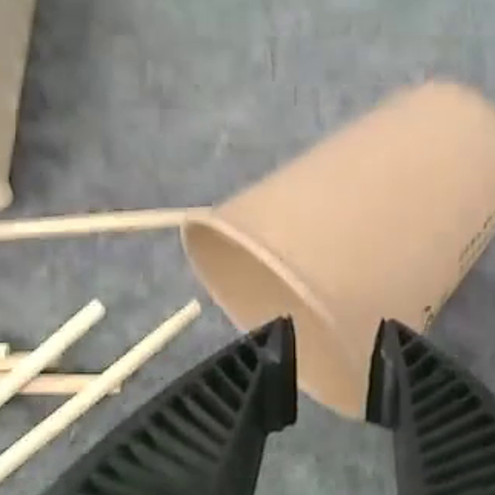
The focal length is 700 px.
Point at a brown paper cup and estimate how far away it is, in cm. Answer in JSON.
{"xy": [360, 232], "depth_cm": 17.4}
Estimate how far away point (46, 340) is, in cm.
21.9
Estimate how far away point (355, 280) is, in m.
0.167
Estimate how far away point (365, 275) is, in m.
0.169
